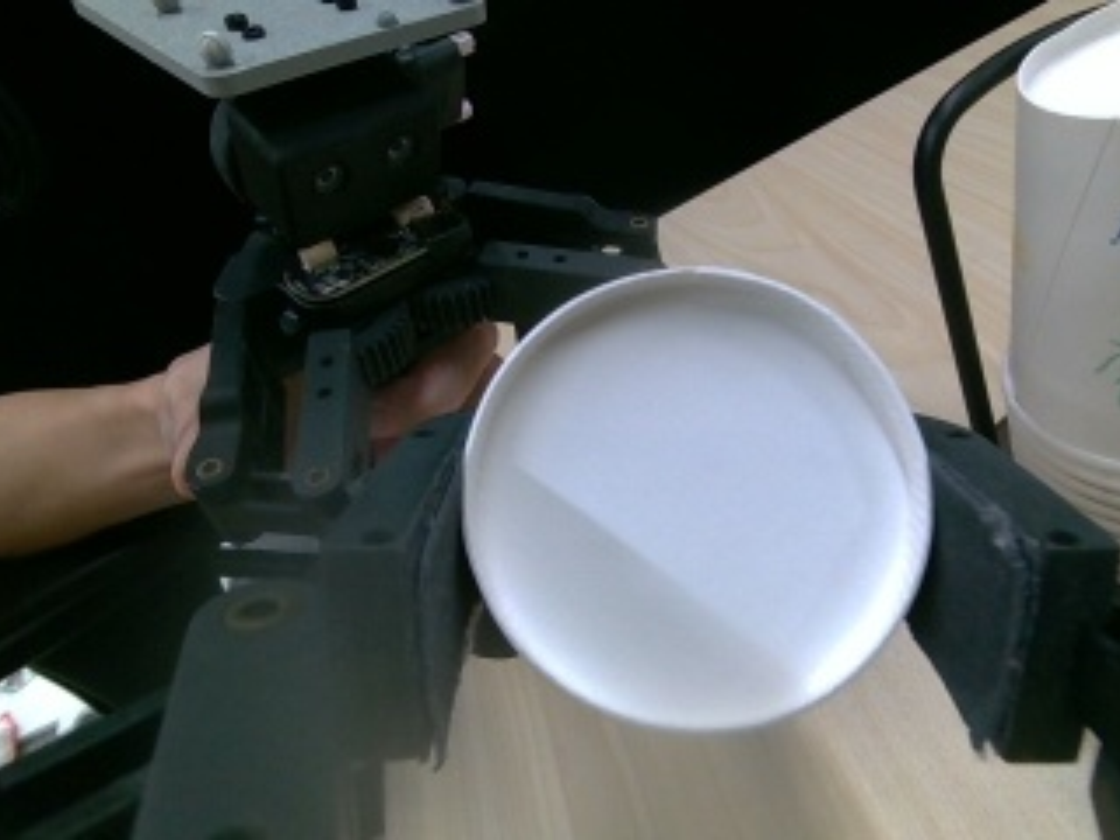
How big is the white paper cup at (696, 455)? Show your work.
True size ≈ 4.8 cm
Edge pixels: (696, 267), (696, 729)
Size in the image = 729 − 267 = 462 px
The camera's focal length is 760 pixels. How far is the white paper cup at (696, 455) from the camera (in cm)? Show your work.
Depth = focal length × true size / size in the image = 760 × 4.8 / 462 = 7.9 cm
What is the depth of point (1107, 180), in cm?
13.3
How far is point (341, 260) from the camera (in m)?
0.180
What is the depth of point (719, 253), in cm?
42.2
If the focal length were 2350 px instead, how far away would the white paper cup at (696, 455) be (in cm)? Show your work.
Depth = focal length × true size / size in the image = 2350 × 4.8 / 462 = 24.4 cm
